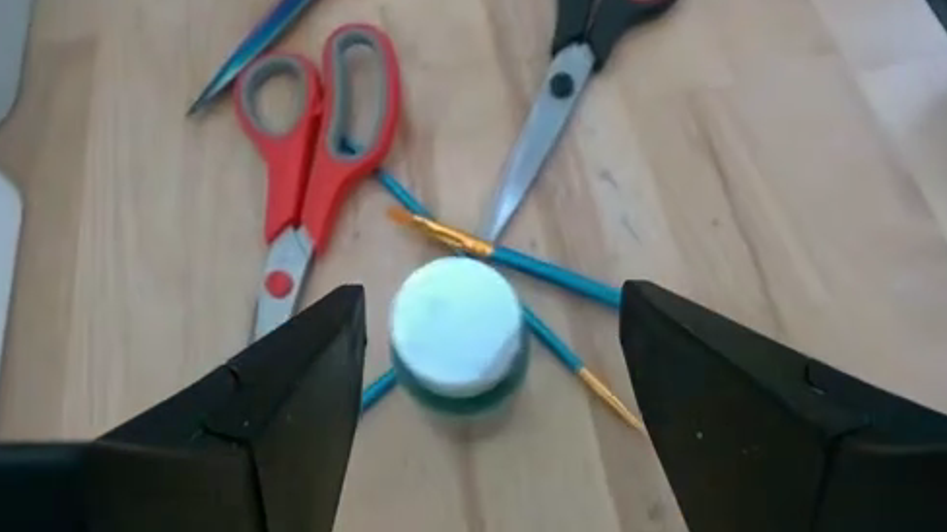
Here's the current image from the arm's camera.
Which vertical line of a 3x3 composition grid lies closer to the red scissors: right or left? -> left
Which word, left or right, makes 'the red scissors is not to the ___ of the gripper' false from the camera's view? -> left
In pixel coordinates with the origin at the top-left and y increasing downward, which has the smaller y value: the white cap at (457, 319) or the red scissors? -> the red scissors
